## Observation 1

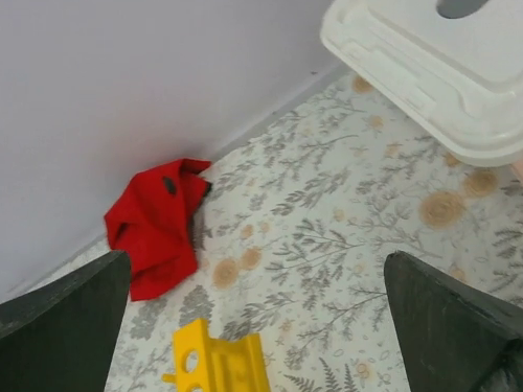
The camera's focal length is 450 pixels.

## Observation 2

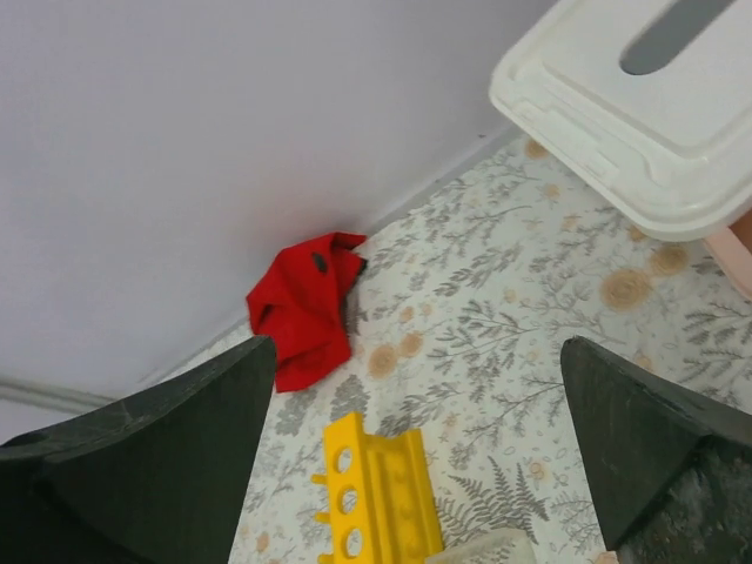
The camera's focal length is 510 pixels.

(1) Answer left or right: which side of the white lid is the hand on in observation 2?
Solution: left
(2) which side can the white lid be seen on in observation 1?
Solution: right
